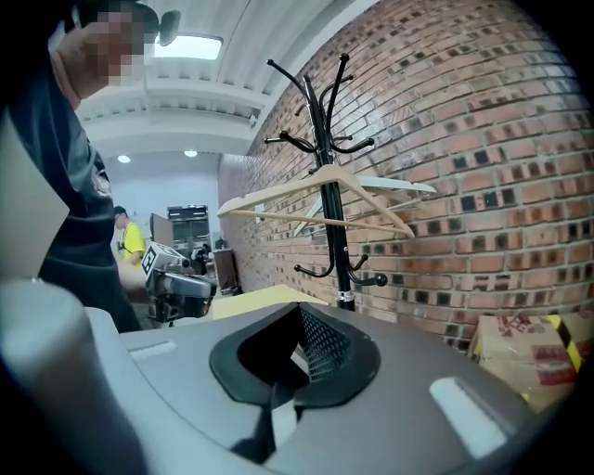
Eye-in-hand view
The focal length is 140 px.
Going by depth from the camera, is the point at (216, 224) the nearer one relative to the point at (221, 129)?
No.

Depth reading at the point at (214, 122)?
I'd estimate 1.35 meters.

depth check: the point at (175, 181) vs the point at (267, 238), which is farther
The farther one is the point at (175, 181).

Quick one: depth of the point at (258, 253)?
The point at (258, 253) sits about 1.72 meters away.

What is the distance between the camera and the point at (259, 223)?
1.59 meters or so.

